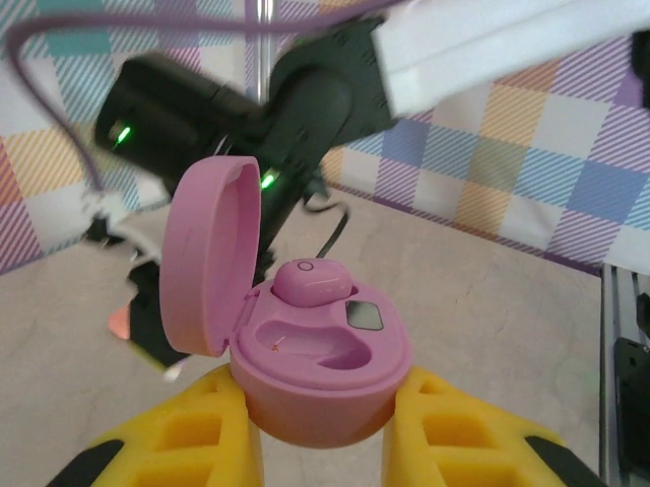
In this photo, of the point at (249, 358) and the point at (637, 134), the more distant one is the point at (637, 134).
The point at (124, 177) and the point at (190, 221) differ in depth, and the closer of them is the point at (190, 221).
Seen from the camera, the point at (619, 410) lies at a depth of forty-two centimetres.
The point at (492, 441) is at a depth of six centimetres.
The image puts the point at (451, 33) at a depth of twenty centimetres.
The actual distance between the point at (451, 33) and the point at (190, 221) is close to nineteen centimetres.
